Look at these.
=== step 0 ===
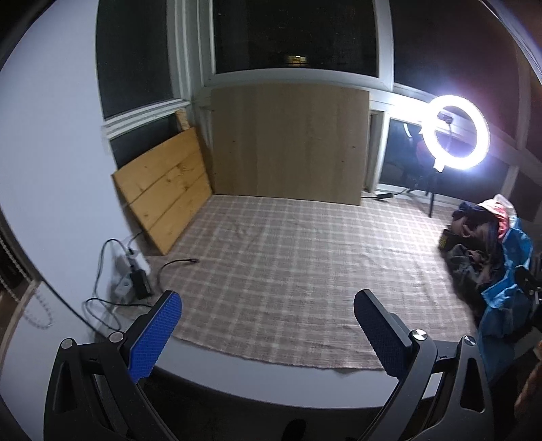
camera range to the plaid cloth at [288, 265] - 511 millimeters
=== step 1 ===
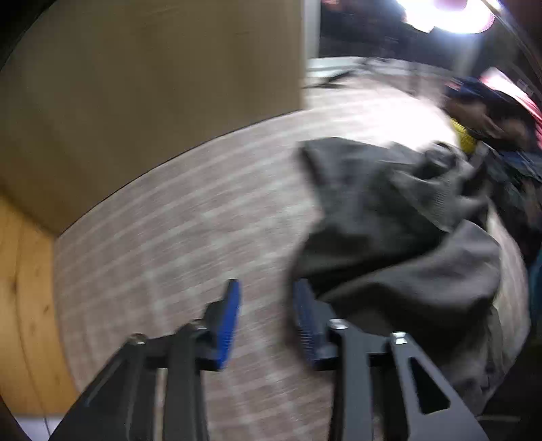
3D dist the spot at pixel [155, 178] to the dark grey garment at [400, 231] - 323 millimeters
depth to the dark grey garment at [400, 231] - 181 millimeters
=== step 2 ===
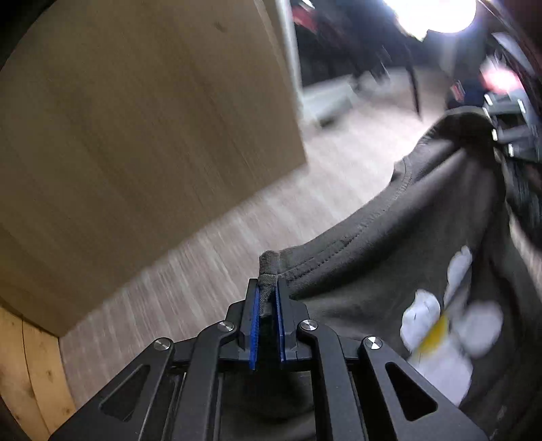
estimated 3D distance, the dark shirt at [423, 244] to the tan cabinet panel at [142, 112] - 297 millimeters
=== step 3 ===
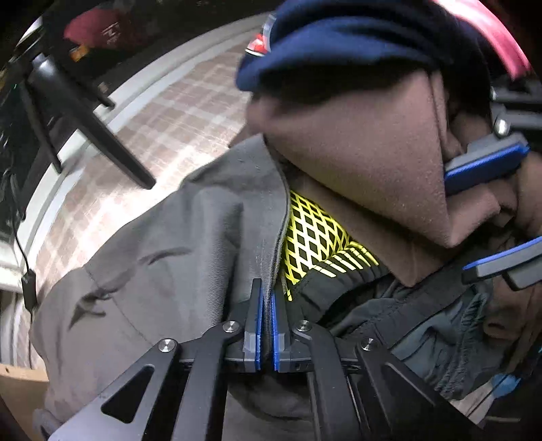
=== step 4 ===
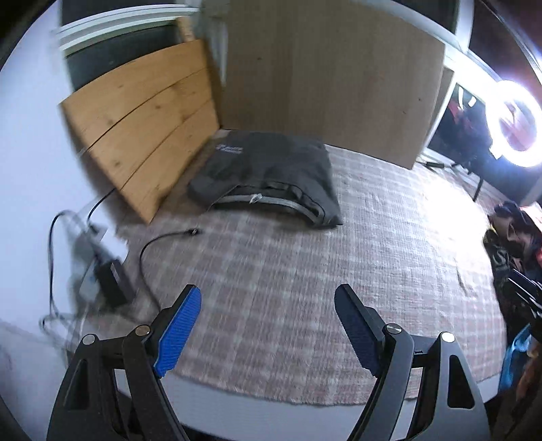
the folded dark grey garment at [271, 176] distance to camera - 375 millimeters
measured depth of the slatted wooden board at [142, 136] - 299 millimeters
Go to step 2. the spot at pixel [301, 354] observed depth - 61 millimeters
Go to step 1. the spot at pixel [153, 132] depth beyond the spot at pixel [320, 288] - 49 millimeters
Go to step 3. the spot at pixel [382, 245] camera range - 125 millimeters
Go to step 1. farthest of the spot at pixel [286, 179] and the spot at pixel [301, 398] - the spot at pixel [286, 179]
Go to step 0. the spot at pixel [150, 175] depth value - 510 millimeters
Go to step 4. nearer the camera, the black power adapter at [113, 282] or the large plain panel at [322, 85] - the black power adapter
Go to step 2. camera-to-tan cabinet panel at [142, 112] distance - 164 millimeters
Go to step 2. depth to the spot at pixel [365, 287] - 134 millimeters
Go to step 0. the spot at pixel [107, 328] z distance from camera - 348 millimeters
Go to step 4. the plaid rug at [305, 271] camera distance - 305 millimeters
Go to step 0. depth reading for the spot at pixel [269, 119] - 634 millimeters
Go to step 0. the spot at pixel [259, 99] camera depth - 608 millimeters
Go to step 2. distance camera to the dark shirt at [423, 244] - 141 millimeters
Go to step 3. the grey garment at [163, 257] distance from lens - 138 millimeters
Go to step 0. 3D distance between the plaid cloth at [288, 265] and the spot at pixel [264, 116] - 490 millimeters
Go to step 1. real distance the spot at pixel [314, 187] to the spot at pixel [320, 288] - 120 millimeters
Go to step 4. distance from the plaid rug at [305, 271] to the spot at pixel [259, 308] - 87 millimeters
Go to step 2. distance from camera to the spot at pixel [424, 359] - 103 millimeters
